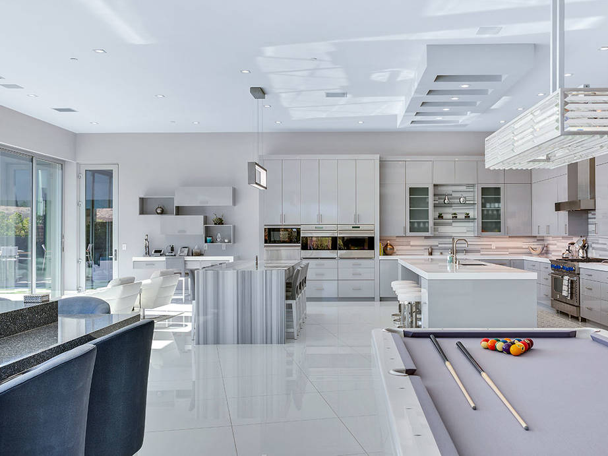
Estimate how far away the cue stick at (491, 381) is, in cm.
179.5
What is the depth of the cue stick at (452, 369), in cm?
195.4
